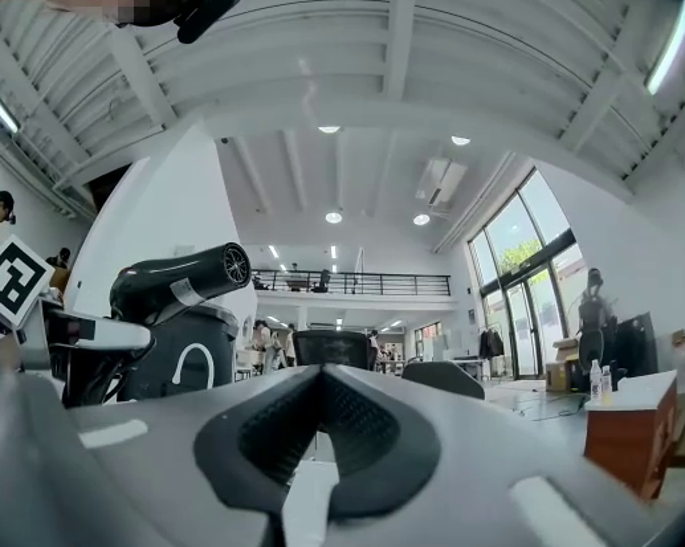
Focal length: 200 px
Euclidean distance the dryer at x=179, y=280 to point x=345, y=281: 6.64 m.
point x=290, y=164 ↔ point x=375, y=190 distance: 2.76 m.
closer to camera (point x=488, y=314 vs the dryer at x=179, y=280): The dryer at x=179, y=280.
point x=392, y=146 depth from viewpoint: 4.64 m.
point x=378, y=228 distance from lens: 7.39 m.
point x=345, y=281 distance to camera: 6.78 m.
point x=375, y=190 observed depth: 6.08 m.
